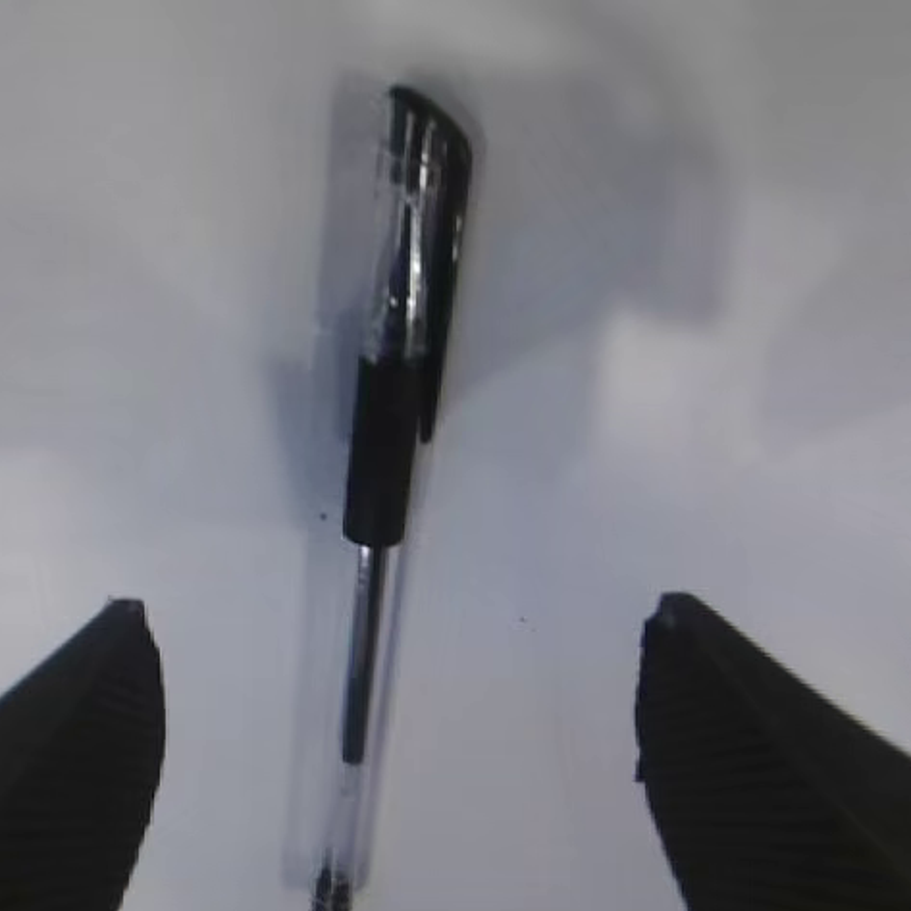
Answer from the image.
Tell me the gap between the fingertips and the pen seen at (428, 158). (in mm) roughly 63mm
